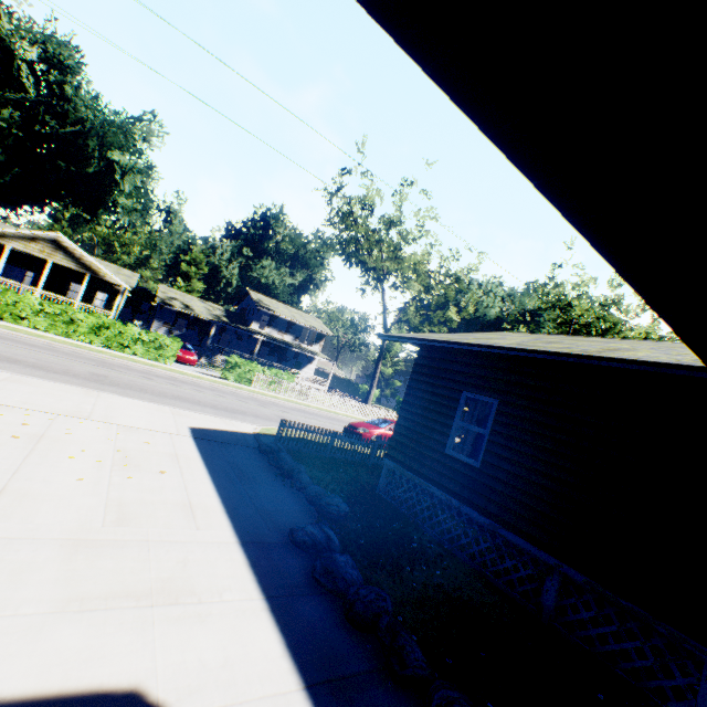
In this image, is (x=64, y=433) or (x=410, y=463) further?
(x=410, y=463)

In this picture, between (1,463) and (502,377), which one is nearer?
(1,463)

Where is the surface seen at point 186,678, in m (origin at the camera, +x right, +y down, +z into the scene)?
(-1.47, 2.86, 3.11)

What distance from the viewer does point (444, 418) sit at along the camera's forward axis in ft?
30.0

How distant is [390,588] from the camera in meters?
5.63

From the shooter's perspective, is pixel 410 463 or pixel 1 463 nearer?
pixel 1 463

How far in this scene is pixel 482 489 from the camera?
7723mm

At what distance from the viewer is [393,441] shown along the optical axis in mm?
10398

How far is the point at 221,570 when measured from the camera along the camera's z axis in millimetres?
4707

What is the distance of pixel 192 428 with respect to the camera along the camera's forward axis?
1085 centimetres

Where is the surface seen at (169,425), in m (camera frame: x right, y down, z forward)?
(-5.37, 2.11, 10.33)

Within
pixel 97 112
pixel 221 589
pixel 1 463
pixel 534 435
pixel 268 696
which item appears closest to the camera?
pixel 268 696

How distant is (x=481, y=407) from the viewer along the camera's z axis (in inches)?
484

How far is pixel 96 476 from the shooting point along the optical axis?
6094 millimetres

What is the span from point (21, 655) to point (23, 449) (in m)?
4.65

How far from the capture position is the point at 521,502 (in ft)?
22.9

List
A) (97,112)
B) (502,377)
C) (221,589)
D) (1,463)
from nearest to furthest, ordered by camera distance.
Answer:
1. (221,589)
2. (1,463)
3. (502,377)
4. (97,112)

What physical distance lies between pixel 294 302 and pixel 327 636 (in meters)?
60.1

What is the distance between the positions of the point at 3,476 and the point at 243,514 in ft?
11.7

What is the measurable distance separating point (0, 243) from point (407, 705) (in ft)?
124

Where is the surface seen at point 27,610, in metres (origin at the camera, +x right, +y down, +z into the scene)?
(-3.01, 2.37, 3.26)

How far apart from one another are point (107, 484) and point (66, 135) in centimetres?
6504

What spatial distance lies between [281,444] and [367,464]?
3.70m
